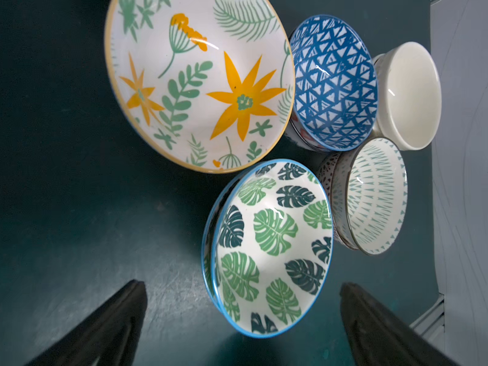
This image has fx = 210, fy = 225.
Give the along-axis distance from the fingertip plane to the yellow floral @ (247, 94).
12.2 cm
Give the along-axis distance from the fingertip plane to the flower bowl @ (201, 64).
11.9 cm
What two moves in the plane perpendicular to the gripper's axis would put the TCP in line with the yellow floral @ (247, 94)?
right 0.3 cm, up 6.9 cm
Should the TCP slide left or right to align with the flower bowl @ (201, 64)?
left
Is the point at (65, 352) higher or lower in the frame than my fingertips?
lower
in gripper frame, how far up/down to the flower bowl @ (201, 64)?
up 9.0 cm
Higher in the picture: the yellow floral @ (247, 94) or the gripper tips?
the yellow floral @ (247, 94)
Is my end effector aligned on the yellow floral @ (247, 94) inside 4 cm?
no
